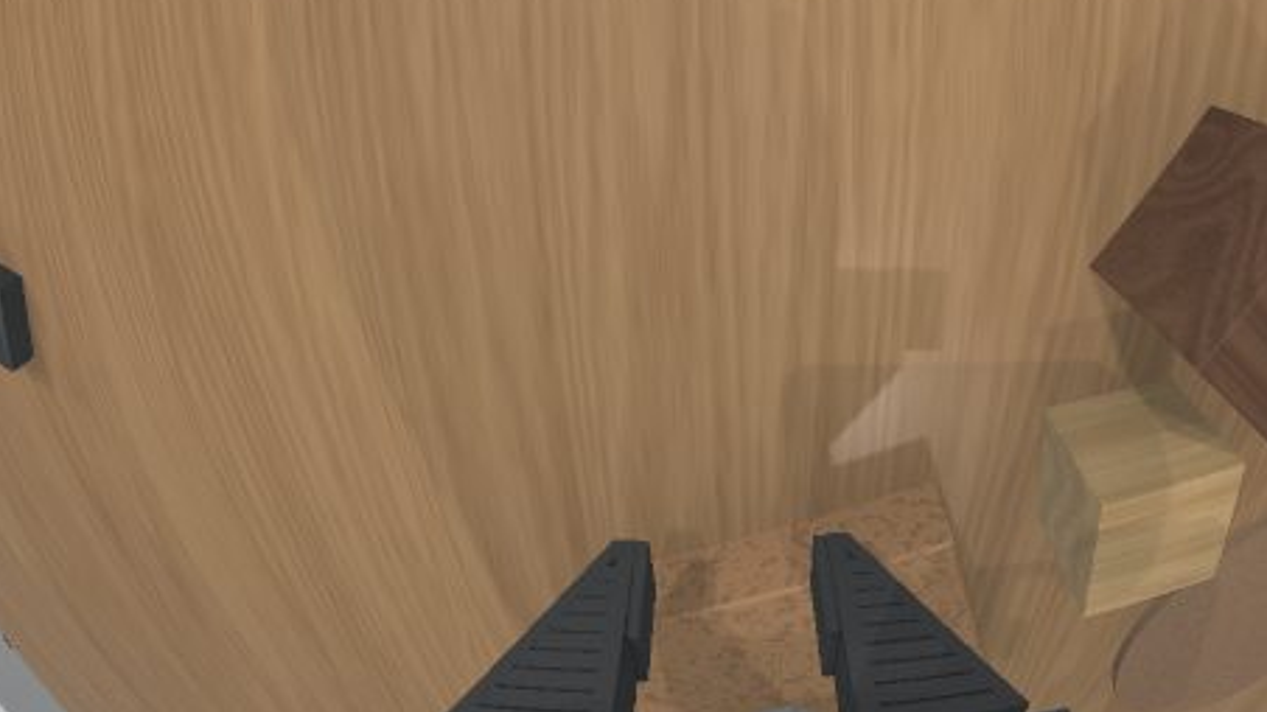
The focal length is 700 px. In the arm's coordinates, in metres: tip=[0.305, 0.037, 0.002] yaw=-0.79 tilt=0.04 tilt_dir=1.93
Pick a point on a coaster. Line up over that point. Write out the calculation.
Coaster: at (1240, 612)
Where the gripper would land: (734, 484)
Offset right in the picture: about 0.164 m
Offset up in the picture: about -0.067 m
Picture right, in the arm's axes = (cos(yaw), sin(yaw)) = (cos(-0.79), sin(-0.79)) = (0.704, -0.710)
Picture up, in the arm's axes = (-sin(yaw), cos(yaw)) = (0.710, 0.704)
Move = offset right * picture right + offset up * picture up = 0.164 * (0.704, -0.710) + (-0.067) * (0.710, 0.704) = (0.068, -0.164) m
Goal = tip + move = (0.305, 0.037) + (0.068, -0.164) = (0.373, -0.127) m
Distance to move = sqrt(0.068^2 + (-0.164)^2) = 0.178 m
Lined up before moving (within 0.02 m)? 0.178 >= 0.02, so no
